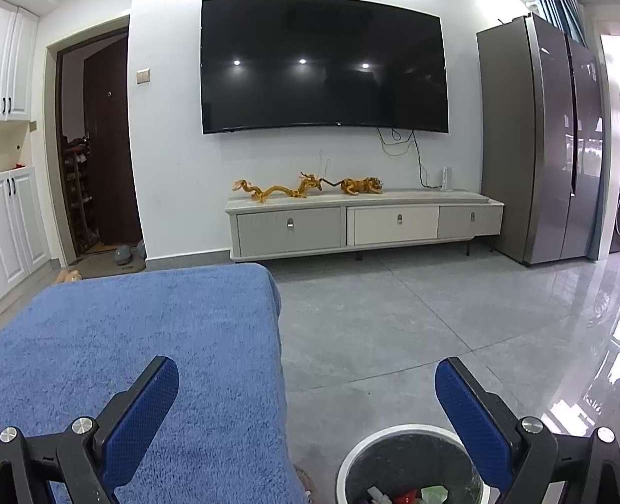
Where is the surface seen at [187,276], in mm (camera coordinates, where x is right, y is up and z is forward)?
(-253, -49, 598)

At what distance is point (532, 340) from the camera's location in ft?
3.396

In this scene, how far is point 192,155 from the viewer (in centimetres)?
168.4

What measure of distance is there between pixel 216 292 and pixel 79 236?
112.25 inches

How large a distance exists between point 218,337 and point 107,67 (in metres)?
2.949

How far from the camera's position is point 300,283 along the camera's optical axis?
5.392 feet

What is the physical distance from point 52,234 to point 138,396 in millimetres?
2854

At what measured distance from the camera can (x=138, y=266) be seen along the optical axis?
1955mm

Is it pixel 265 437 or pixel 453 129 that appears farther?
pixel 453 129

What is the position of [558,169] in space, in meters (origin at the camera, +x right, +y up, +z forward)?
(1.665, 0.590, 1.516)

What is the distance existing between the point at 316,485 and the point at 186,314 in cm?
51.2

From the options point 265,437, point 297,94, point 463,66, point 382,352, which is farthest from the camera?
point 463,66

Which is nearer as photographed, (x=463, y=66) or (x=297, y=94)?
(x=297, y=94)

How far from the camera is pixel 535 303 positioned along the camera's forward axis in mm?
1315

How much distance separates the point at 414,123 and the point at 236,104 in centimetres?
111.6

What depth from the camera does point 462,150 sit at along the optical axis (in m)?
2.009

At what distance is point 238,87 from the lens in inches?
60.53

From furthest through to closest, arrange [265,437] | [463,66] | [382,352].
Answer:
1. [463,66]
2. [382,352]
3. [265,437]

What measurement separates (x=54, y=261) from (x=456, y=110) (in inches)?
136.78

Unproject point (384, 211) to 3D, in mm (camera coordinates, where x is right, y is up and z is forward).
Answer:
(430, 235, 1729)

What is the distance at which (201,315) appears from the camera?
1.504 ft

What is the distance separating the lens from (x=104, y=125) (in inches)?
86.23

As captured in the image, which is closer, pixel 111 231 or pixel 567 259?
pixel 567 259
